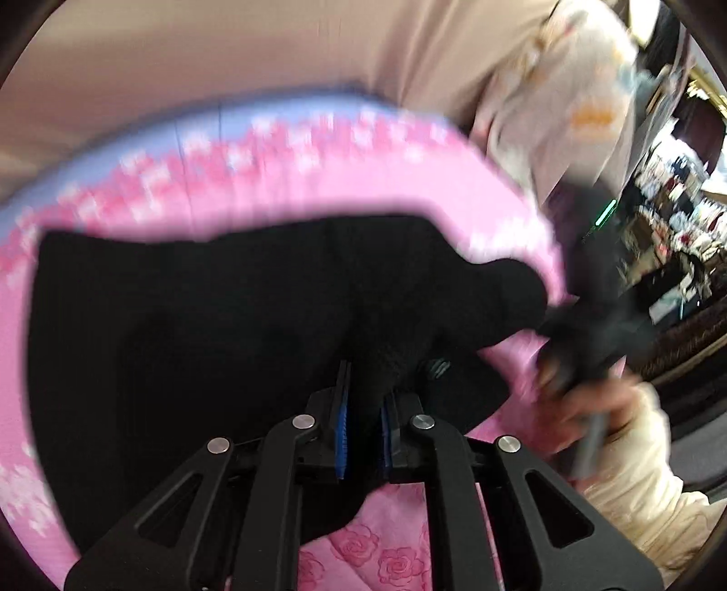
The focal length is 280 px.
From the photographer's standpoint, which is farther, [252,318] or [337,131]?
[337,131]

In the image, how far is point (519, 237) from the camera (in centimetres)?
36.3

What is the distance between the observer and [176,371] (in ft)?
0.456

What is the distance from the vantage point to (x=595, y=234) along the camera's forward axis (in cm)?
11.1

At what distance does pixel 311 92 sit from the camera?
38.9 cm

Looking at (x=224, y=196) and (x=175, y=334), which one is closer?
(x=175, y=334)

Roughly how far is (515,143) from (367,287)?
53.0cm

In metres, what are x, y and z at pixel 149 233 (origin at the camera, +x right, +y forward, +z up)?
(-0.197, 0.200, 0.058)

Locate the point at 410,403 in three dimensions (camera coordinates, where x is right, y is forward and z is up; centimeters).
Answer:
(1.6, 8.8, -3.6)

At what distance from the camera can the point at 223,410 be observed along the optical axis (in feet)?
0.453

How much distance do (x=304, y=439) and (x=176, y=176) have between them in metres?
0.315

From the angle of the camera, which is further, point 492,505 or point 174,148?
point 174,148

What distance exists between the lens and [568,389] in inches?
5.40

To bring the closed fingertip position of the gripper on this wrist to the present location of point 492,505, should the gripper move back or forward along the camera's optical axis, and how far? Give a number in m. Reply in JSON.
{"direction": "back", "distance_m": 0.078}

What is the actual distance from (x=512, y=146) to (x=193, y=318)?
0.621 metres

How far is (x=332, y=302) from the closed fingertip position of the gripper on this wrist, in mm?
59

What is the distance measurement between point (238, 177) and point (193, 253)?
0.138m

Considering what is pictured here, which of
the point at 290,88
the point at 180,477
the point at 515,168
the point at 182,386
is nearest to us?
the point at 180,477

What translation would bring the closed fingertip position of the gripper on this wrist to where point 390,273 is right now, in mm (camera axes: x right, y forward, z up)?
(19, 51, 50)

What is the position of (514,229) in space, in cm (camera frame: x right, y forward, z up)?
(22.9, 37.1, 10.1)

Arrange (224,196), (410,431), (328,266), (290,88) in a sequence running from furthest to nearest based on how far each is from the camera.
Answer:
(290,88), (224,196), (328,266), (410,431)

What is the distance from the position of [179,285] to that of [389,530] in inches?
8.36

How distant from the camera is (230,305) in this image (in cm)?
16.3

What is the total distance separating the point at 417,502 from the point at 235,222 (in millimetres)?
271

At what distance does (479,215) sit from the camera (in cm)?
35.4

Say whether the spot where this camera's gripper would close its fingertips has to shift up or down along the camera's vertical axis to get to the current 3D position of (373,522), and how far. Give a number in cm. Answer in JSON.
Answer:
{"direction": "down", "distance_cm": 10.9}

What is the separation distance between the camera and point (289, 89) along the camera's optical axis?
356mm
